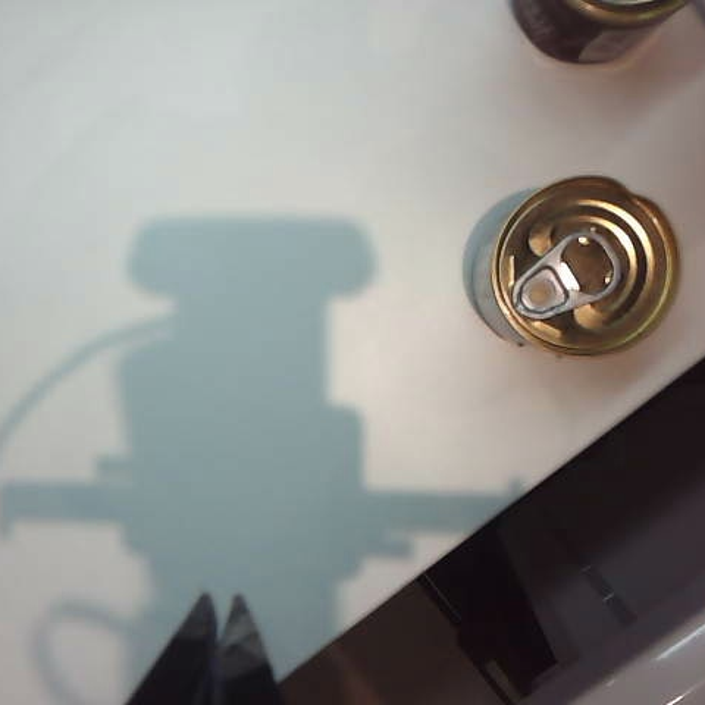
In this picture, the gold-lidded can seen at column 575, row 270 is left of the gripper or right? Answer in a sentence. With respect to the fingers, the gold-lidded can seen at column 575, row 270 is located on the right.
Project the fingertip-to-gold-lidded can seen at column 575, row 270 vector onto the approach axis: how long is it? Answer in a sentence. The forward distance from the fingertips along the tool axis to the gold-lidded can seen at column 575, row 270 is 12.7 cm.
